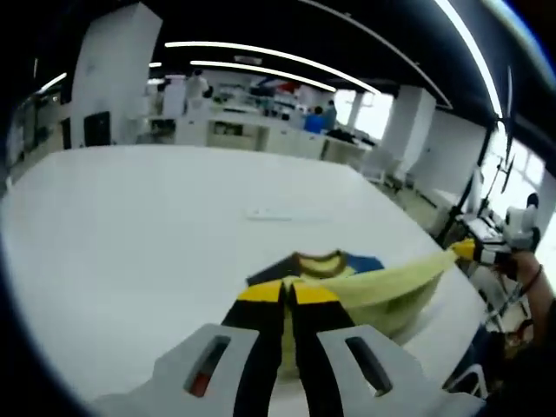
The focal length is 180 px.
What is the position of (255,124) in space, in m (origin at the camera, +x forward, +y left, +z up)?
(2.072, 0.358, 0.974)

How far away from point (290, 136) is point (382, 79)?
12.938ft

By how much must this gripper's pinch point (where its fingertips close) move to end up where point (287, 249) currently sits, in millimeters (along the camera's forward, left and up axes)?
(280, -6, -48)

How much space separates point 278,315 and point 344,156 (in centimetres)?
339.5

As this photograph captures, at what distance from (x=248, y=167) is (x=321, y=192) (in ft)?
1.067

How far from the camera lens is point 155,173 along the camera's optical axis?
0.553 m

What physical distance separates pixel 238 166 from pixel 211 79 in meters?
5.951

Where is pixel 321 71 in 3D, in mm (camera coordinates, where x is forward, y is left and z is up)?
(4841, -1194, 4383)

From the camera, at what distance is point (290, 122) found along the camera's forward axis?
281.0cm

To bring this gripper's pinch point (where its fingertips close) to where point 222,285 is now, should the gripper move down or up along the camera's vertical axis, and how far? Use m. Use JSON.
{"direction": "down", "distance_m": 0.088}

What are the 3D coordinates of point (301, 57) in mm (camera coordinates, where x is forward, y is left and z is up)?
(3607, -396, 3760)

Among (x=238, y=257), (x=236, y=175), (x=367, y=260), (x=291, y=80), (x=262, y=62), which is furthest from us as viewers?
(x=291, y=80)

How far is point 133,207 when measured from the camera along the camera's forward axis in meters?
0.376

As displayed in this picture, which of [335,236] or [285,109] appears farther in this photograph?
[285,109]

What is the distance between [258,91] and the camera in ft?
16.585

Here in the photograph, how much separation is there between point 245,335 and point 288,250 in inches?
13.76

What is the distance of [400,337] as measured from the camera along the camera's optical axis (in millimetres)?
226

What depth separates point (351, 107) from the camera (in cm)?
520.6

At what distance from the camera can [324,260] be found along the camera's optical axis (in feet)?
1.285

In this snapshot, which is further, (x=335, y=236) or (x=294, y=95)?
(x=294, y=95)

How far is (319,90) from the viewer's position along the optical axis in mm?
5472

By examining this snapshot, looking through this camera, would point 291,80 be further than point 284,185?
Yes

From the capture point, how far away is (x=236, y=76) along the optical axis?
4.831 meters

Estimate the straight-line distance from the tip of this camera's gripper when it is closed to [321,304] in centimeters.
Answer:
4.7

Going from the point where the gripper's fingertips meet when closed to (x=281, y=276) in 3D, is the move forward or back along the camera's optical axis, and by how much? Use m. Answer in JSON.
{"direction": "forward", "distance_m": 0.204}

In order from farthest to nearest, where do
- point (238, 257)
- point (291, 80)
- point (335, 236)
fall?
point (291, 80), point (335, 236), point (238, 257)

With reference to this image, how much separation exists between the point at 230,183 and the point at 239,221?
20.8 centimetres
